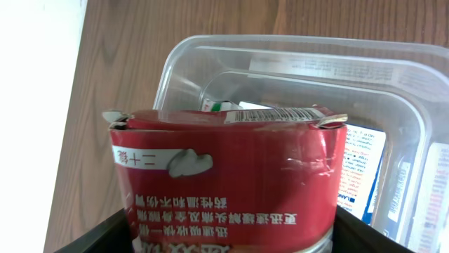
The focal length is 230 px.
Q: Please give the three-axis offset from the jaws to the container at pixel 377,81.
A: 4.3 inches to the right, 1.2 inches up and 3.6 inches forward
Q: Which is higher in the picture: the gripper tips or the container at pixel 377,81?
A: the container at pixel 377,81
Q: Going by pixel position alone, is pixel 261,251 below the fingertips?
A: yes
